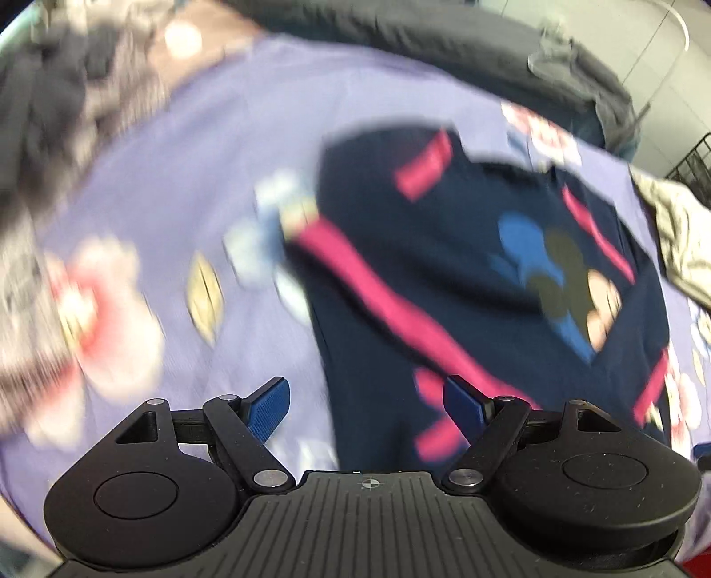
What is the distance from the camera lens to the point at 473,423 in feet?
0.347

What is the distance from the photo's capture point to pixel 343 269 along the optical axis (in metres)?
0.239

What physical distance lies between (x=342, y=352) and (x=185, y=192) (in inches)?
7.88

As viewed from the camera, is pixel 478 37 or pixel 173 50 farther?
pixel 478 37

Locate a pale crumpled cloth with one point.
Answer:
(680, 236)

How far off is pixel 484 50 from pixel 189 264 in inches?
32.04

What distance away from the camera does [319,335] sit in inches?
8.60

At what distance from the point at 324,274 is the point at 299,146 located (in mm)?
155

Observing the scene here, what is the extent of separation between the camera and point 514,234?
0.299m

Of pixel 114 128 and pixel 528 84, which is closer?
pixel 114 128

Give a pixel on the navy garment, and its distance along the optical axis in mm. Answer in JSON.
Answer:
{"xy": [467, 249], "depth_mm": 276}

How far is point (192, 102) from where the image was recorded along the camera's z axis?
1.011 feet

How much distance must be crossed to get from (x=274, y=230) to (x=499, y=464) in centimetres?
23.7

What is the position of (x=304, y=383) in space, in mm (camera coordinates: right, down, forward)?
(-40, 53, 207)

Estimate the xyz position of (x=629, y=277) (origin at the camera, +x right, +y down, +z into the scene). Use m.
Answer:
(0.331, -0.031, 0.317)

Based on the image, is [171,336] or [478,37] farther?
[478,37]

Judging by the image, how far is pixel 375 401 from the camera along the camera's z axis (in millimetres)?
202

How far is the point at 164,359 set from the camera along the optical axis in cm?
19.2

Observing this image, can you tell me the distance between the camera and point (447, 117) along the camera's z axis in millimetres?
384

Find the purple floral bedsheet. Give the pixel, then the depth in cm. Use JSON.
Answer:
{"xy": [222, 147], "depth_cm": 28.5}
